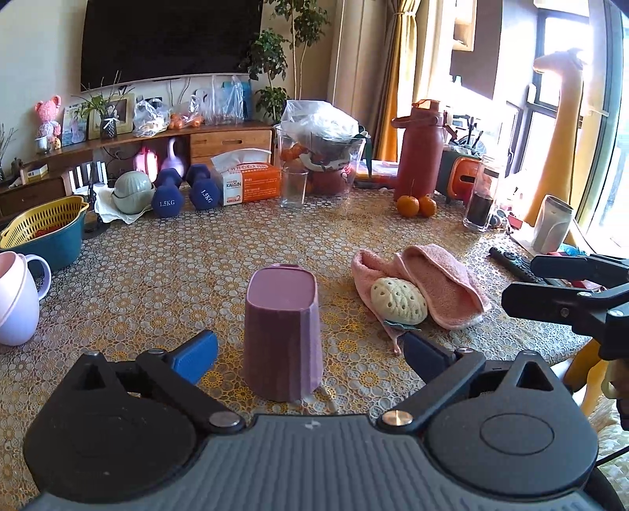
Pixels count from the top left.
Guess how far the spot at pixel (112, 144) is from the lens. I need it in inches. 52.8 inches
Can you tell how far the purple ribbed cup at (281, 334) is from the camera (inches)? 8.1 inches
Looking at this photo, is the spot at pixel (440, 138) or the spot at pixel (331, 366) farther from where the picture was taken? The spot at pixel (440, 138)
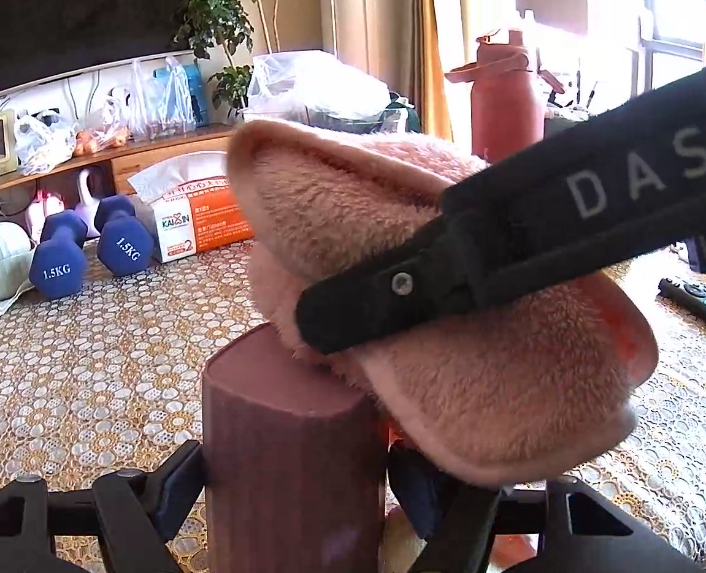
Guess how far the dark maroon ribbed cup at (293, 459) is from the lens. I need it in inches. 4.1 inches
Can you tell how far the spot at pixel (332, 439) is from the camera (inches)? 4.1 inches
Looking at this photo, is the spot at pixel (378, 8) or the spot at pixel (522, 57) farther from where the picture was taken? The spot at pixel (378, 8)
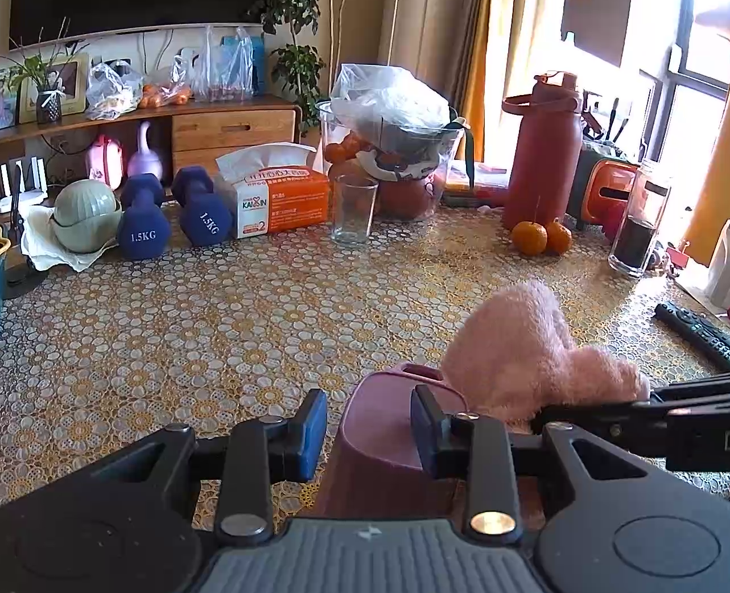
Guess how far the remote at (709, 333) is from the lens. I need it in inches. 16.5 inches
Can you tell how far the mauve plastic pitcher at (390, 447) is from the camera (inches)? 5.8 inches
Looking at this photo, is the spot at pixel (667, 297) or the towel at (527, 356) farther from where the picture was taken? The spot at pixel (667, 297)
